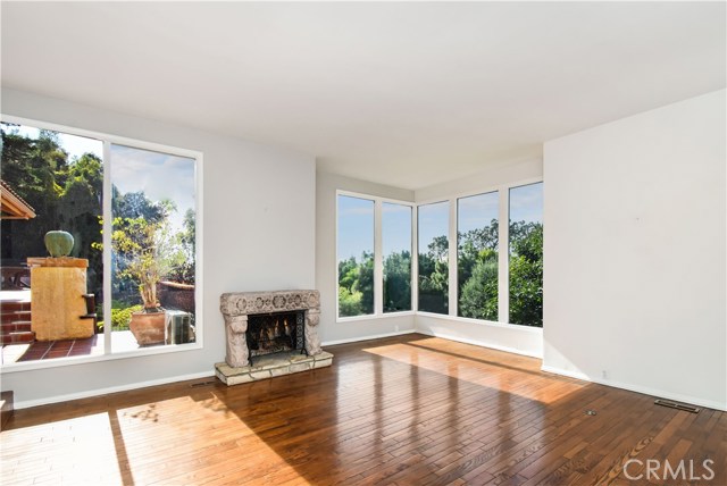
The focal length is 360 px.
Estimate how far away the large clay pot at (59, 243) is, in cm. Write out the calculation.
Edges: (44, 243), (74, 243)
True size ≈ 31.3 cm
Size in pixels = 74 − 44 = 30 px
Depth = focal length × true size / size in pixels = 360 × 31.3 / 30 = 375.6 cm
